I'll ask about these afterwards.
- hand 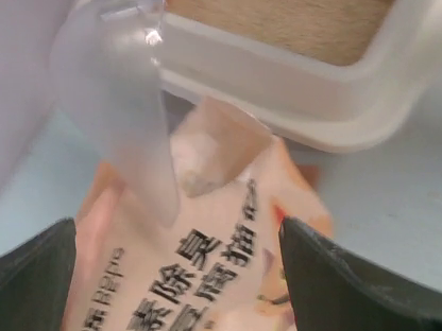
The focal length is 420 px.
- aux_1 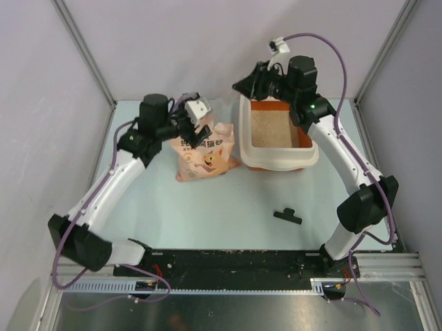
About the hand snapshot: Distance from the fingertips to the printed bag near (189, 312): 0.140 m.
